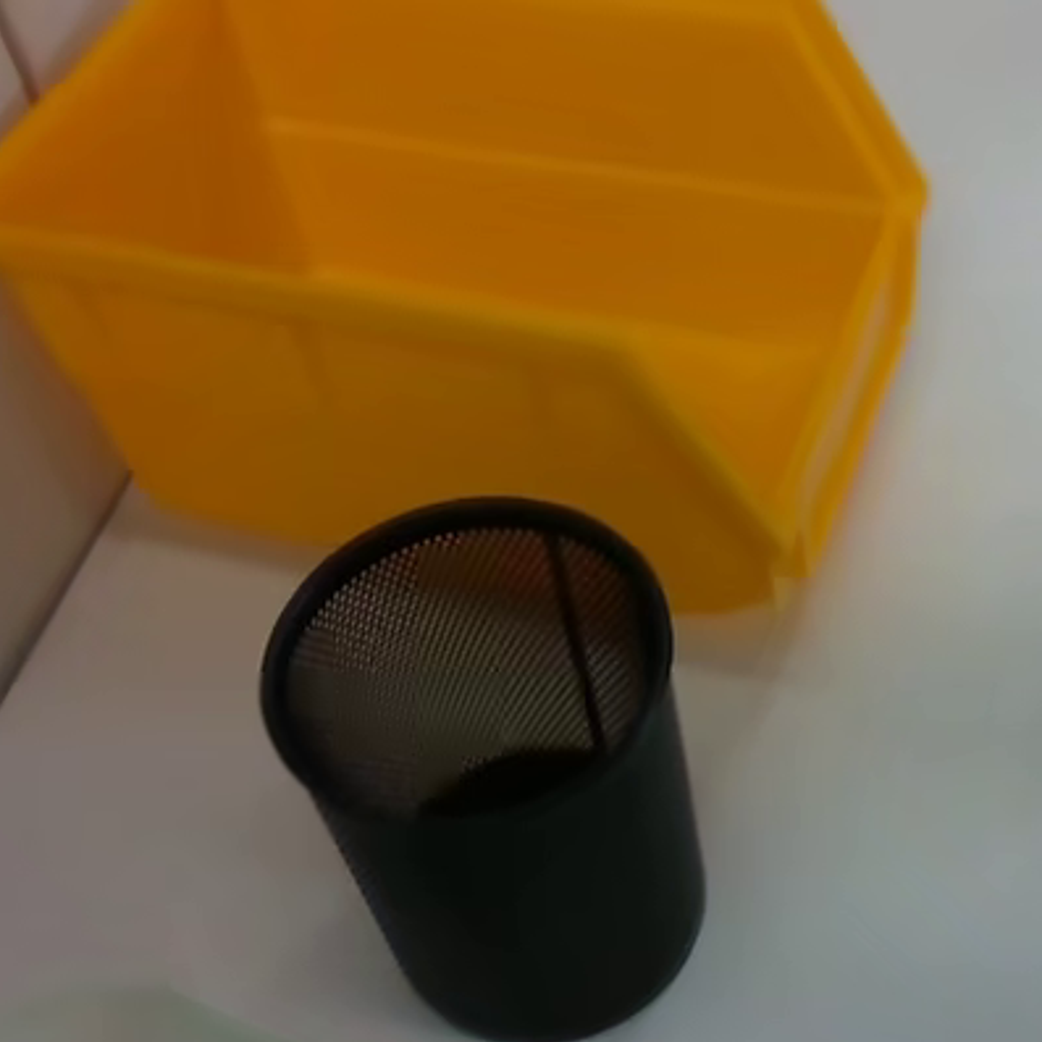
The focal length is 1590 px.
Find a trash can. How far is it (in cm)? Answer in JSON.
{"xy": [460, 263], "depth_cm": 51.7}
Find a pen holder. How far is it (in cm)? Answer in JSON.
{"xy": [500, 762], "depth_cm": 40.7}
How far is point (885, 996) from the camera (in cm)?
37.4
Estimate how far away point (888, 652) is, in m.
0.433
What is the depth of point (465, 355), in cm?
36.8
